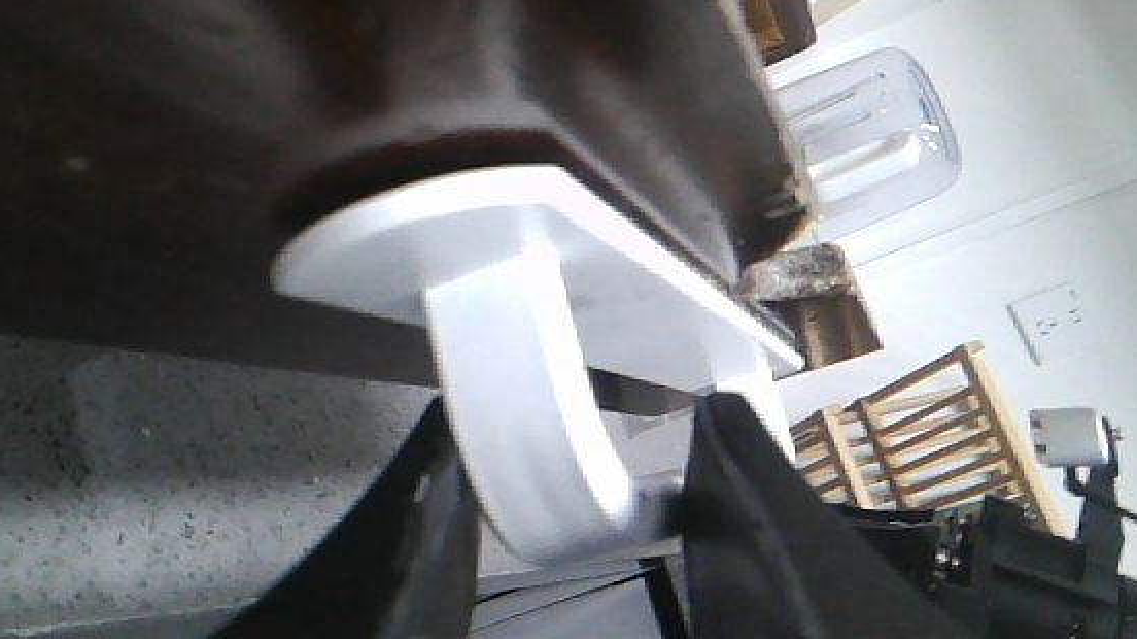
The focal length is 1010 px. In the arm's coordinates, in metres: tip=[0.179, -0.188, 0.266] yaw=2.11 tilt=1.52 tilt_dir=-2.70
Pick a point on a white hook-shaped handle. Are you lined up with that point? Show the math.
White hook-shaped handle: at (518, 390)
Going straight down, the gripper lands at: (586, 474)
Error right in the image ≈ -0.025 m
Error up in the image ≈ -0.016 m, after correcting for the viewing angle (in raw pixels, the point is above the landing spot)
Image right, in the arm's axes = (cos(yaw), sin(yaw)) = (cos(2.11), sin(2.11)) = (-0.513, 0.858)
Image up, in the arm's axes = (-sin(yaw), cos(yaw)) = (-0.858, -0.513)
Move = error right · image right + error up · image up = -0.025 · (-0.513, 0.858) + (-0.016) · (-0.858, -0.513) = (0.027, -0.013) m
New position = tip + move = (0.179, -0.188) + (0.027, -0.013) = (0.206, -0.201) m
Distance to move = √(0.027² + (-0.013)²) = 0.030 m
Lined up (within 0.02 m)? 0.030 ≥ 0.02, so no
